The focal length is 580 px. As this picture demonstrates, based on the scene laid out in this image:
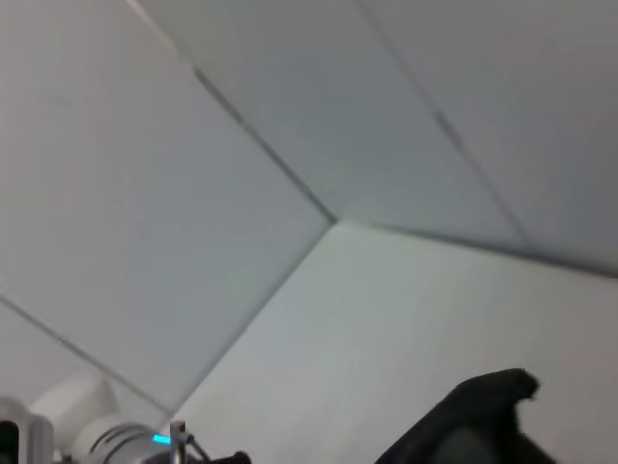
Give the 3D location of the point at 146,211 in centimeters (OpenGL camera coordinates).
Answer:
(-24.1, 3.2, -83.5)

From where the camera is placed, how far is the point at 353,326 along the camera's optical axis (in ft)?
2.480

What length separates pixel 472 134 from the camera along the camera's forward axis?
537mm

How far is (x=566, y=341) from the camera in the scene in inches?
21.33

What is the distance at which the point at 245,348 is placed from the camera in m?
0.880

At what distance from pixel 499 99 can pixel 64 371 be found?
66.7 centimetres

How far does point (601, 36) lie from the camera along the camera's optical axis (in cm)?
36.9

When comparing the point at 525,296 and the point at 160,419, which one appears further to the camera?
the point at 160,419

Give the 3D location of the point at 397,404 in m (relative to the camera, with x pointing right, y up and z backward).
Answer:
(0.086, -0.180, -0.620)

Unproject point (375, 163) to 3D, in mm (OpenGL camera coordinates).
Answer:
(73, 85, -709)

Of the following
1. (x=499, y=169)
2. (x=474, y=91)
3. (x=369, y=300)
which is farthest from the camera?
(x=369, y=300)

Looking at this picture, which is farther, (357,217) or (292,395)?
(357,217)

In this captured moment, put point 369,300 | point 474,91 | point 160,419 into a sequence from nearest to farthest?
point 474,91 < point 369,300 < point 160,419

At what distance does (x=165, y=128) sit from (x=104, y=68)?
0.109m

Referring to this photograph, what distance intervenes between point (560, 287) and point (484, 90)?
0.751 ft

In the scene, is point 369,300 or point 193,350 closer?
point 369,300

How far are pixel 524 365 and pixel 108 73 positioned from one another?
0.624 metres

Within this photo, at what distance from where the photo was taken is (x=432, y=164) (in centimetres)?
62.6

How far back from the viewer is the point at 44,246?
774mm

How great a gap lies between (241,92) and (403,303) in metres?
0.353

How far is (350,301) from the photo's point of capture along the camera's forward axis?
79.9 cm

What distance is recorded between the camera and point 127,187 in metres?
0.818

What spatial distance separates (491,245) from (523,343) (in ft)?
0.496
